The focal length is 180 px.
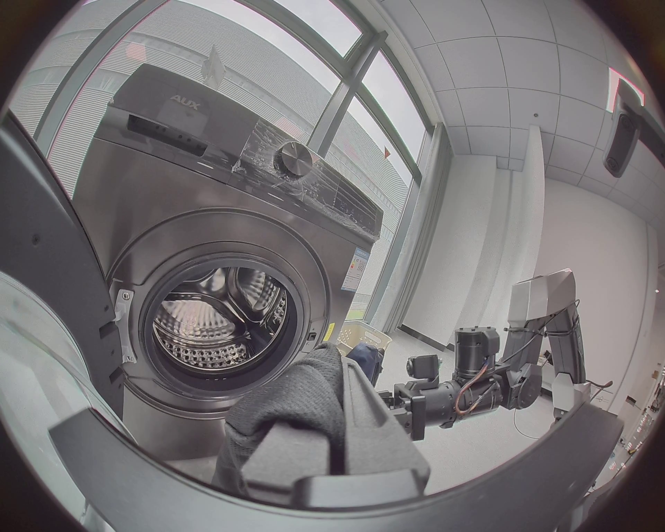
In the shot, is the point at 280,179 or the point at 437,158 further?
the point at 437,158

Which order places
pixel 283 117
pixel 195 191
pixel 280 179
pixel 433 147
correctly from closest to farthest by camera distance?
pixel 195 191 < pixel 280 179 < pixel 283 117 < pixel 433 147

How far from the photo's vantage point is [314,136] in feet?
3.347

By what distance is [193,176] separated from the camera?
0.610 ft

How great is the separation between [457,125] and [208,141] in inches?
113.69

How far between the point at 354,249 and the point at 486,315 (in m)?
2.453

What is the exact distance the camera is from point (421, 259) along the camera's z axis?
2183 millimetres

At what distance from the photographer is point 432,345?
6.745ft

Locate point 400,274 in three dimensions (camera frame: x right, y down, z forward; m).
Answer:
(0.760, 0.102, 1.927)

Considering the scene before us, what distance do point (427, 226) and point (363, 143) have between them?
128.8 cm

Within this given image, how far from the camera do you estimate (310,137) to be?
1.046m

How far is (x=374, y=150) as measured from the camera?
1468 mm

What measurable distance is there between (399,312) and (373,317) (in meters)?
0.383

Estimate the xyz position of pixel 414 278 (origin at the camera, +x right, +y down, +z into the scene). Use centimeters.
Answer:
(103.5, 16.4, 215.2)

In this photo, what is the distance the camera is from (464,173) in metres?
2.125

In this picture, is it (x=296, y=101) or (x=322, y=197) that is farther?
(x=296, y=101)

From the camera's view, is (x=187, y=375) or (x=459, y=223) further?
(x=459, y=223)

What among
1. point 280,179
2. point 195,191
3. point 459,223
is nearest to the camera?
point 195,191

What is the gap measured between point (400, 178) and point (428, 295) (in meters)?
1.545

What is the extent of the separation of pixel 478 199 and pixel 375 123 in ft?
5.864

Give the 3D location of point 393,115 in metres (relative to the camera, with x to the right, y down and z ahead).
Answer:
(0.632, -1.547, 1.458)

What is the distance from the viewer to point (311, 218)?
0.324 metres

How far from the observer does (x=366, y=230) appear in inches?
16.75
